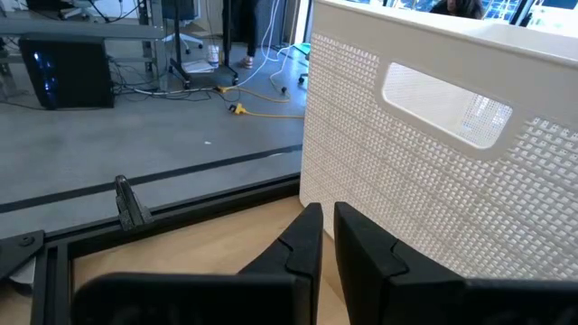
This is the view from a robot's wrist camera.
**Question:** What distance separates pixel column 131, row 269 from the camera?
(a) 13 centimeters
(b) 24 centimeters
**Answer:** (b)

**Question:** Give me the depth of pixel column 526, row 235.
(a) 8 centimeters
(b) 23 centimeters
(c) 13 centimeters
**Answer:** (c)

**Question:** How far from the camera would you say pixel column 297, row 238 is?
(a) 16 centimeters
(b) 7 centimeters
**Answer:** (b)

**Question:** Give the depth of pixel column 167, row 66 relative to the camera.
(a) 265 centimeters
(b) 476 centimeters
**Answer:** (a)

